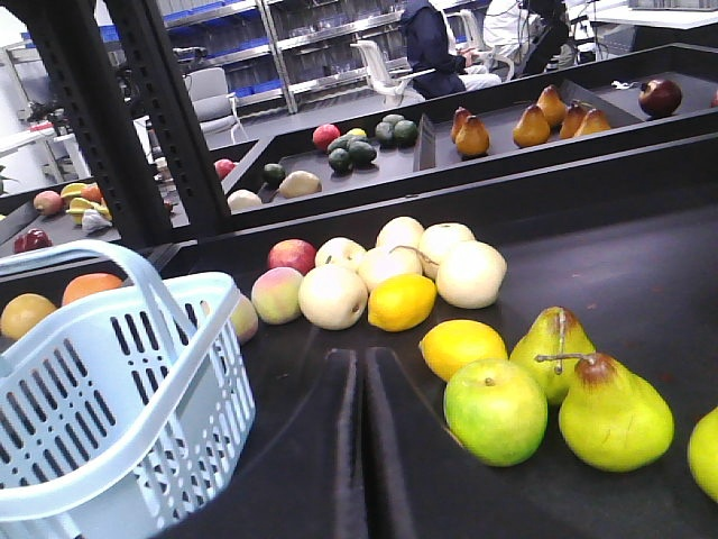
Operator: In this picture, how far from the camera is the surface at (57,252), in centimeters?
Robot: ~39.3 centimeters
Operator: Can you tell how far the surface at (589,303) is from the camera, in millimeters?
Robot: ~627 millimeters
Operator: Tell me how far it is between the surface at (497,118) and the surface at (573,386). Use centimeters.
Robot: ~121.3 centimeters
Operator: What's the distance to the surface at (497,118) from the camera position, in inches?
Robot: ~59.5 inches
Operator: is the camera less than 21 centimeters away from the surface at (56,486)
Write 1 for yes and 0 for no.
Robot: 0
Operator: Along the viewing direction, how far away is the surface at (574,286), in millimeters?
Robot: ~666 millimeters
